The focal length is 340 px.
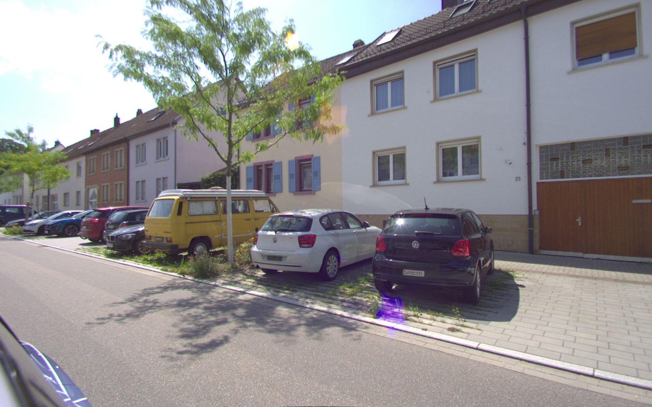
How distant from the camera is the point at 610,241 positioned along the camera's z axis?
8970 millimetres

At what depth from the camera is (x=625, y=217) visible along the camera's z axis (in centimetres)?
879

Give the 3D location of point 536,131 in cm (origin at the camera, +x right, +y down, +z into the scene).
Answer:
(636, -204, 999)

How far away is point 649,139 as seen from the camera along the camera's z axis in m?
8.51

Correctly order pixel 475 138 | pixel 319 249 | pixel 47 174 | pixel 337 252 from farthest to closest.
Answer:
1. pixel 47 174
2. pixel 475 138
3. pixel 337 252
4. pixel 319 249

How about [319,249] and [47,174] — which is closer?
[319,249]

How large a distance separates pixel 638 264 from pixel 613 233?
3.05ft

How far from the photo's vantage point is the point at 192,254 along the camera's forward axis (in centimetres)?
962

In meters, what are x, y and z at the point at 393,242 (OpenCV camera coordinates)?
(1.17, 0.64, 5.48)

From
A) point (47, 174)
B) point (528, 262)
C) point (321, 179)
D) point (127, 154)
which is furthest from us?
point (127, 154)

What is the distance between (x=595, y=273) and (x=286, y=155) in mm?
12842

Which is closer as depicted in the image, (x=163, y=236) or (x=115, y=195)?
(x=163, y=236)

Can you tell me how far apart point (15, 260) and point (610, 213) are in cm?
1700

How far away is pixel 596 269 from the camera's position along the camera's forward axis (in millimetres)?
7493

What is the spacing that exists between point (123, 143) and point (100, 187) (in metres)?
6.40

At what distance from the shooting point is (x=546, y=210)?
9.92 m

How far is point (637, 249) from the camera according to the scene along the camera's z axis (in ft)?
28.3

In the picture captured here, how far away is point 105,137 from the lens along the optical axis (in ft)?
122

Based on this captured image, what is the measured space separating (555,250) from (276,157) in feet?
40.3

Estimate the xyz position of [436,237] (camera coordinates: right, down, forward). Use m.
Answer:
(1.72, 0.51, 5.07)

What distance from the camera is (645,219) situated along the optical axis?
28.0ft

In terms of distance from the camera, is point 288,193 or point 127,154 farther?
point 127,154

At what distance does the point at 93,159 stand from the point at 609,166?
40162 millimetres
